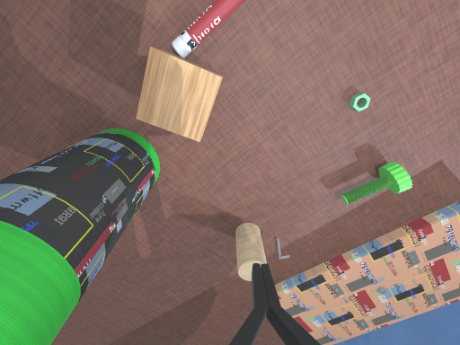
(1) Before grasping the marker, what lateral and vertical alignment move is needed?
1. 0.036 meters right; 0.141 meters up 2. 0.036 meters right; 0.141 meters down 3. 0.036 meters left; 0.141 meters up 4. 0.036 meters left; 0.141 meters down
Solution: 3
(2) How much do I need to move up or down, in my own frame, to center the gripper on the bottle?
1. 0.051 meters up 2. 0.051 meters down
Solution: 1
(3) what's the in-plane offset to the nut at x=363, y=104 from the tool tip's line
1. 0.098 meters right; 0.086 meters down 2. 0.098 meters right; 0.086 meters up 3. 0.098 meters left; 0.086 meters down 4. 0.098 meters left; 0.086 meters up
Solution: 2
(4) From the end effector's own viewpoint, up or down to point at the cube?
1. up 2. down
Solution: 1
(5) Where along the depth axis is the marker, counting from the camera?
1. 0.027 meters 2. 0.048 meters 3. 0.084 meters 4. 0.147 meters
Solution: 4
